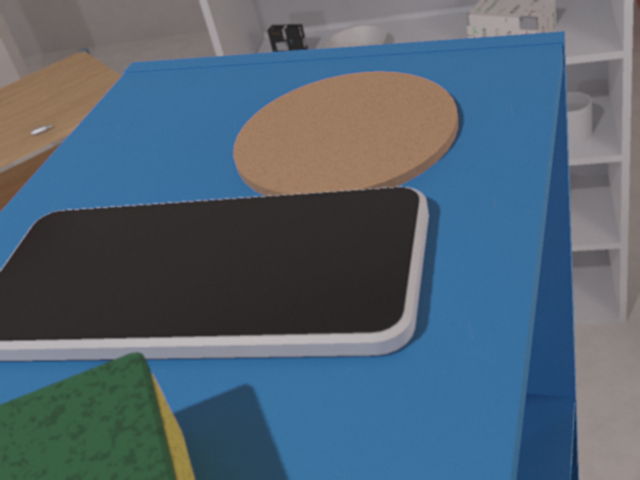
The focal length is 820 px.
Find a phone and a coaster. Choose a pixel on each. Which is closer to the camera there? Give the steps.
Phone: at (218, 278), depth ≈ 25.7 cm
Coaster: at (347, 134), depth ≈ 31.6 cm
Comparison: 25.7 < 31.6
Closer to the camera: phone
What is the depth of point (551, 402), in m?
0.481
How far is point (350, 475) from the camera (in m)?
0.200
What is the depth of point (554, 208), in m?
0.399
